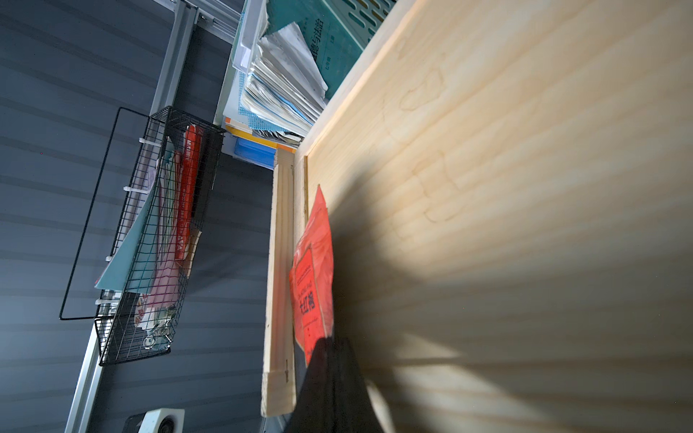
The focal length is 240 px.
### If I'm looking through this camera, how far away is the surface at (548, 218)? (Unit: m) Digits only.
0.059

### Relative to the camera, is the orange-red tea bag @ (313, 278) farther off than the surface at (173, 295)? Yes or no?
no

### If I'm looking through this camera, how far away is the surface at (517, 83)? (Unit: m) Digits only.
0.073

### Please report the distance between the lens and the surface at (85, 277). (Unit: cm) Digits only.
43.9

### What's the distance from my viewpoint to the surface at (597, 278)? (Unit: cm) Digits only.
5.0

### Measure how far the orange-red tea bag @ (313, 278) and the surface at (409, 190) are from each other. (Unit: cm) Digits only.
5.7

